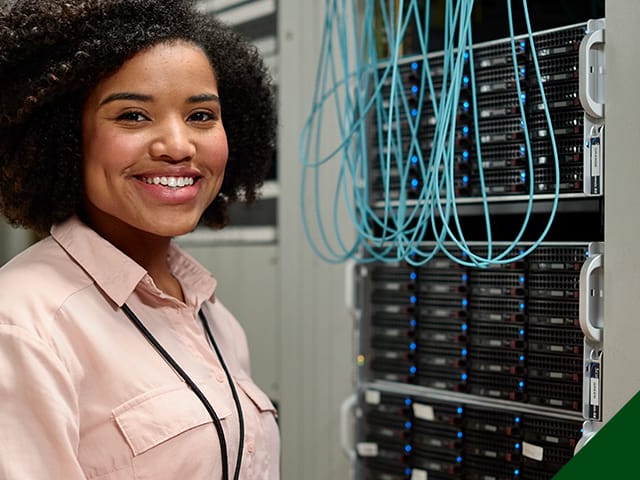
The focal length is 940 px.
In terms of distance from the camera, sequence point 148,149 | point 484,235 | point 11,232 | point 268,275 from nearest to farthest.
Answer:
point 148,149 < point 484,235 < point 268,275 < point 11,232

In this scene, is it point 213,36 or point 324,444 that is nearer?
point 213,36

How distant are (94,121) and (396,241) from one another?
813 millimetres

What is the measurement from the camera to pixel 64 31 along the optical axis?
4.43 feet

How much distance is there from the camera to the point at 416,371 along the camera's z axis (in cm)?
199

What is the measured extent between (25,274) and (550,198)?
0.92 metres

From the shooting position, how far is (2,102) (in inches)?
54.4

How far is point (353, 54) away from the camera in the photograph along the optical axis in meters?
2.10

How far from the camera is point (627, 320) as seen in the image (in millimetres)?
1530

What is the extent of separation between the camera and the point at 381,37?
208 centimetres

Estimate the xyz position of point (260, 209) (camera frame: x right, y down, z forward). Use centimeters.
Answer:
(-16, -8, 249)

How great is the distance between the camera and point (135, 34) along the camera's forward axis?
1357 millimetres

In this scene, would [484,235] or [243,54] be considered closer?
[243,54]

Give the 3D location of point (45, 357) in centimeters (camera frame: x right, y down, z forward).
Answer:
(-35, 15, 119)

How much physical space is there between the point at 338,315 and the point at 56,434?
3.48ft

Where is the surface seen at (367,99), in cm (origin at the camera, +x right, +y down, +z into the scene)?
(11, -31, 209)

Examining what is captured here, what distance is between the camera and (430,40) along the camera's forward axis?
2.07 m

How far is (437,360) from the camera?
76.2 inches

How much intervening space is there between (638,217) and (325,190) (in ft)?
2.82

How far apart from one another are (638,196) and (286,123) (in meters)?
1.04

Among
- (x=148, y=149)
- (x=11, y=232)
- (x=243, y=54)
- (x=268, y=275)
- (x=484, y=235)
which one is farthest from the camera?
(x=11, y=232)

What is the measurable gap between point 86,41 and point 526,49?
31.8 inches

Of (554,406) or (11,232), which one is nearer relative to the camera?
(554,406)
